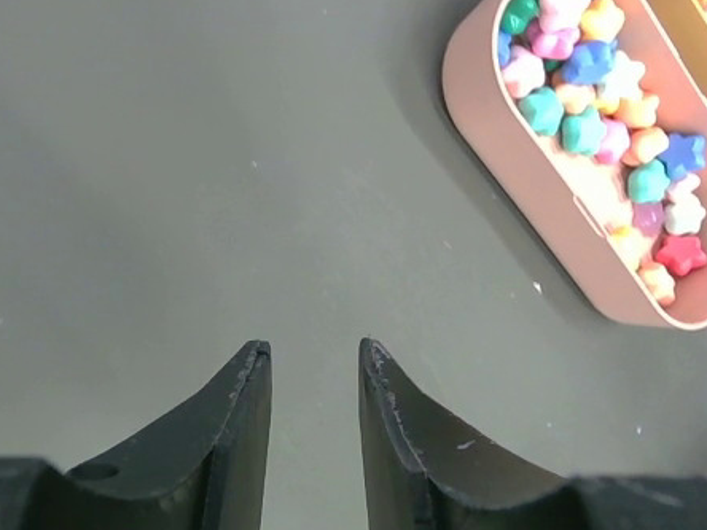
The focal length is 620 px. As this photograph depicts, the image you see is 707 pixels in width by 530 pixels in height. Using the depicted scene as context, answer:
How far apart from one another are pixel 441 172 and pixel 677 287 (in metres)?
0.152

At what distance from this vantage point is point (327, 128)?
26.7 centimetres

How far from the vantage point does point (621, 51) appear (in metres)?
0.309

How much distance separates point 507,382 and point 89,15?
0.797 feet

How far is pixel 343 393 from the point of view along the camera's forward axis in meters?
0.266

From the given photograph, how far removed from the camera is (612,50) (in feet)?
1.019

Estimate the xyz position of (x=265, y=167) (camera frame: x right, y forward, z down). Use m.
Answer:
(-0.036, 0.253, -0.040)

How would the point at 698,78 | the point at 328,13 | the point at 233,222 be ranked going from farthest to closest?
the point at 698,78, the point at 328,13, the point at 233,222

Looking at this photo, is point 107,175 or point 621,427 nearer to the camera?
point 107,175

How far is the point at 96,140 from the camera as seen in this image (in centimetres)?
22.2

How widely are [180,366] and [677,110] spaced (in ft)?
0.896

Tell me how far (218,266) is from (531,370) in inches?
6.58

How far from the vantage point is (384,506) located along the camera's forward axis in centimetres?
8.9

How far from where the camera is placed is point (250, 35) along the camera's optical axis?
252 millimetres

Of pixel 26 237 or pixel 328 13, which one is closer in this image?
pixel 26 237

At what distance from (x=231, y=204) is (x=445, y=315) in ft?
0.369

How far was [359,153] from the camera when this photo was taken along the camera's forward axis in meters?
0.274

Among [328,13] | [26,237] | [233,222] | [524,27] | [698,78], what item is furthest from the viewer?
[698,78]

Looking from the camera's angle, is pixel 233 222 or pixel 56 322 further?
pixel 233 222

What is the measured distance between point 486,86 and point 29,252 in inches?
7.45

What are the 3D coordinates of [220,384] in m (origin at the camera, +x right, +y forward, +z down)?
(-0.024, 0.112, 0.022)

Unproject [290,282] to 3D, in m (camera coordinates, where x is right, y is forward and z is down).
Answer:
(-0.026, 0.257, 0.007)

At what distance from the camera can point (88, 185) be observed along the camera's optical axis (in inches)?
8.68
